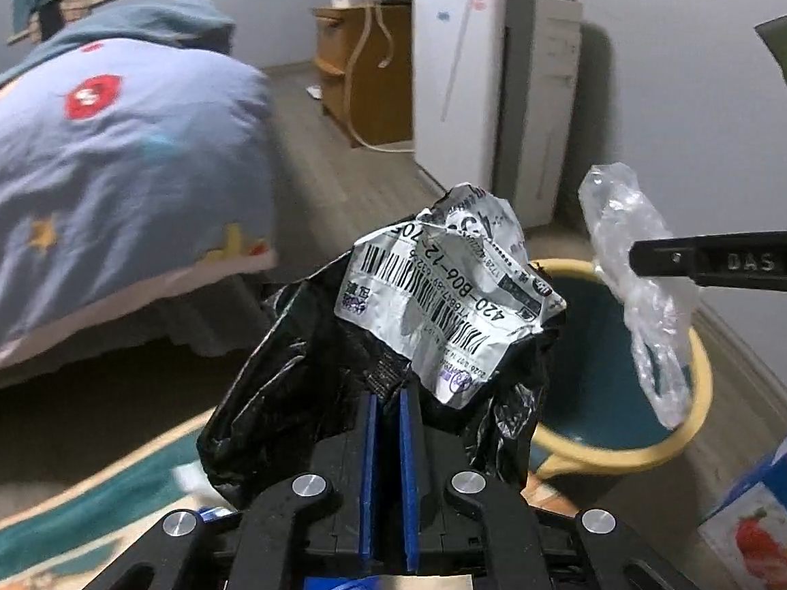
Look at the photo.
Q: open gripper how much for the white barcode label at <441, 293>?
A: 5.9 cm
